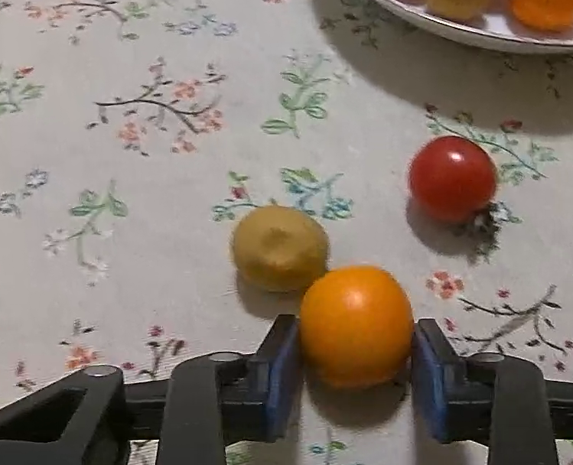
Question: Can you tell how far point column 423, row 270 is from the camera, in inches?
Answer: Approx. 6.9 in

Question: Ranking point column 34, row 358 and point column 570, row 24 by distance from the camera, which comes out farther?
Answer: Point column 570, row 24

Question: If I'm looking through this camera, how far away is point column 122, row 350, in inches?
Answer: Approx. 6.7 in

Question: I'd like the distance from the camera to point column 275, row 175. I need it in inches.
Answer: Approx. 7.8 in

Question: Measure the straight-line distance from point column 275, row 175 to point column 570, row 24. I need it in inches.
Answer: Approx. 5.4 in

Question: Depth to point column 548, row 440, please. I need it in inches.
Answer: Approx. 2.9 in

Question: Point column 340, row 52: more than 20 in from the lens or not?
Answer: No

